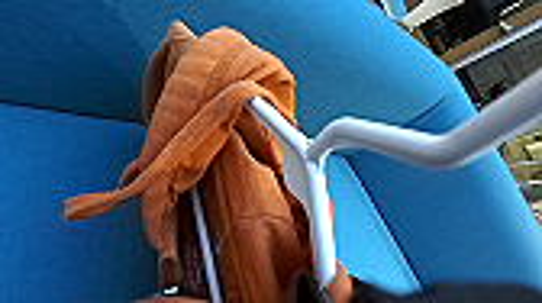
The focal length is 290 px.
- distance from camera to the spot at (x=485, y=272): 709 millimeters
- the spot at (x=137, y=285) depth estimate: 354 millimeters
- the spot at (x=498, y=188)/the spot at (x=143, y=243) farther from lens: the spot at (x=498, y=188)
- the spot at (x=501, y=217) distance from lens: 669 millimeters
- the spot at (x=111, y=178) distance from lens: 395 millimeters
